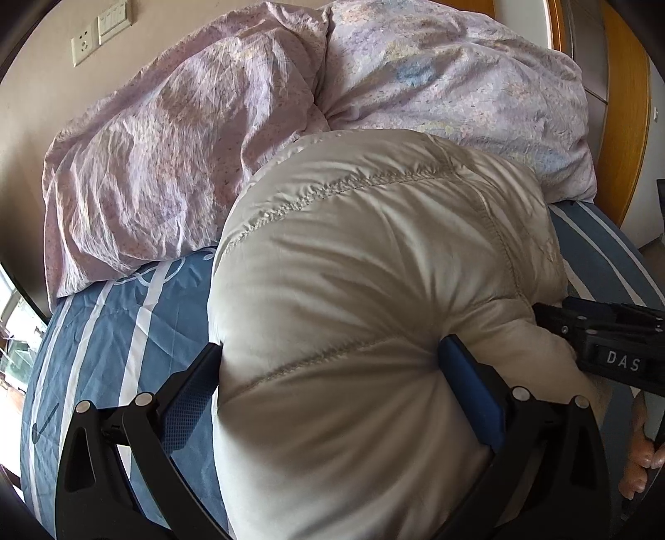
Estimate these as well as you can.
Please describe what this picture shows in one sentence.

A puffy beige padded item lies on a bed with blue and white bedding and pale floral fabric behind it, while black gripper jaws reach in from the edges of the view.

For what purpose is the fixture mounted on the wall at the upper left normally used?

It is normally used to supply electrical power or to switch it on and off.

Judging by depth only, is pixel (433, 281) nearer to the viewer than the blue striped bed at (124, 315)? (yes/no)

yes

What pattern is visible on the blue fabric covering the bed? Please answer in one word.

Stripes

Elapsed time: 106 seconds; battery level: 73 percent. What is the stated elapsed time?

The stated elapsed time is 106 seconds.

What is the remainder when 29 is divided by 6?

The remainder is 5.

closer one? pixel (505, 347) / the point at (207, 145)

pixel (505, 347)

